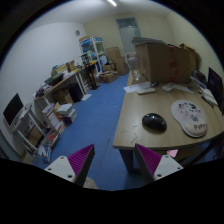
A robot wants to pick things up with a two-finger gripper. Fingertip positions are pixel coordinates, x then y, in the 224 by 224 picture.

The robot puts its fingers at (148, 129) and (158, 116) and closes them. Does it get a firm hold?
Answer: Yes

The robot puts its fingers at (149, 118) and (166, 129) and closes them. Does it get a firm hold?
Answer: No

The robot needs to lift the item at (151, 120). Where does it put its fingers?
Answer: [[155, 133], [165, 118]]

